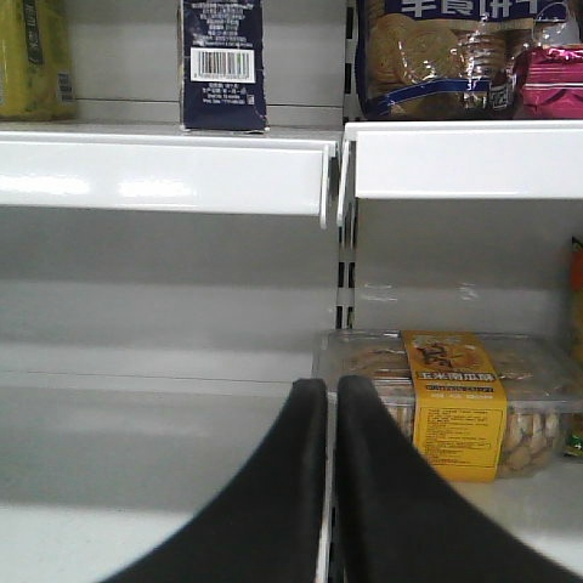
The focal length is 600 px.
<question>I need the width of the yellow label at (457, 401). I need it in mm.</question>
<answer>about 74 mm</answer>
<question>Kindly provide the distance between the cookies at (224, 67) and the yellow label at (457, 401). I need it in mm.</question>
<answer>about 314 mm</answer>
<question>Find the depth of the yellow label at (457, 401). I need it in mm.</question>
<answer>about 480 mm</answer>
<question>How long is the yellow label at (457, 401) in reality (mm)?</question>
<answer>about 141 mm</answer>
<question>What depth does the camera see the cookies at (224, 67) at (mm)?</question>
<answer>about 296 mm</answer>
